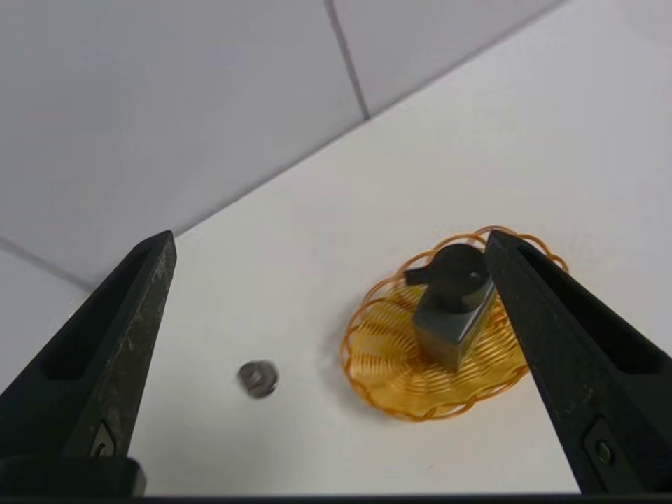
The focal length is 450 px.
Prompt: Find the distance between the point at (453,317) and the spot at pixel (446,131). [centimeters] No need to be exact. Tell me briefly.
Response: ~26 cm

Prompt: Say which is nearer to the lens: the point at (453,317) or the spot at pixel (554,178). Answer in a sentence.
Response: The point at (453,317) sits closer.

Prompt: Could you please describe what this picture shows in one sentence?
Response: Between two dark gripper fingers, a yellow woven basket holds a grey block-like object with a black knob-like top, and a small dark grey round object lies nearby on a white surface.

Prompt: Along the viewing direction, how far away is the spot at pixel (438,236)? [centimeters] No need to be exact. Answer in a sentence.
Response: It's about 44 cm away.

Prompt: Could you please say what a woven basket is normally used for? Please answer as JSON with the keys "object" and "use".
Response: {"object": "woven basket", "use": "holding, serving or carrying small items such as bread or fruit"}

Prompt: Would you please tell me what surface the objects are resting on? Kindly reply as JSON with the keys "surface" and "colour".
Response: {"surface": "smooth flat tabletop", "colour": "white"}

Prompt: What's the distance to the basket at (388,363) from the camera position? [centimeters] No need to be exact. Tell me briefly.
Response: 36 cm, roughly.

